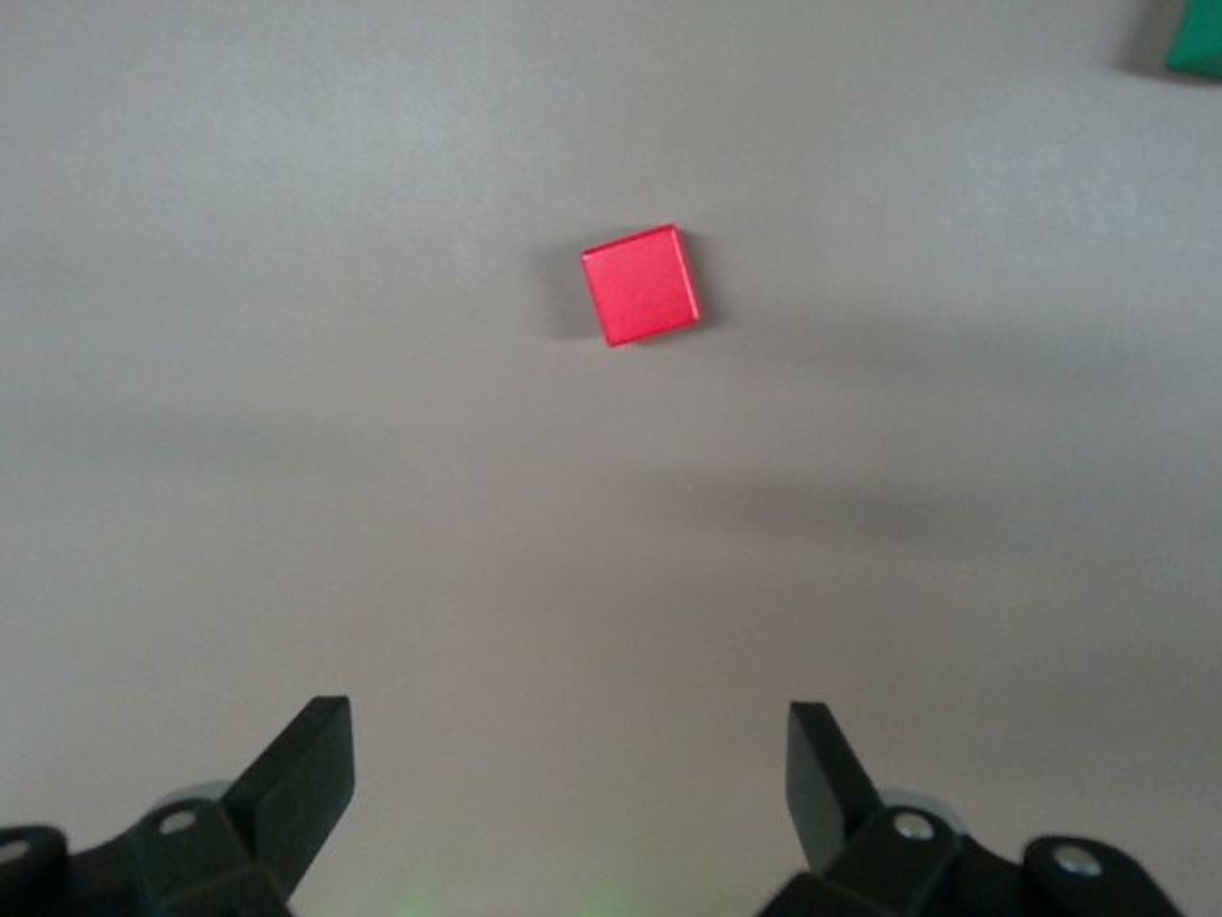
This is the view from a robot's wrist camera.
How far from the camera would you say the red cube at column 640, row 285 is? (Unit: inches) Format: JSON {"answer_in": 14.6}
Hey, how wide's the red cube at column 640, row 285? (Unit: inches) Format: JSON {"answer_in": 2.0}
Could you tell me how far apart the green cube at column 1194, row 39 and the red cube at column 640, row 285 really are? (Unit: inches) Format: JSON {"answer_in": 11.7}
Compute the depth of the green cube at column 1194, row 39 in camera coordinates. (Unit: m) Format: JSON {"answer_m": 0.362}
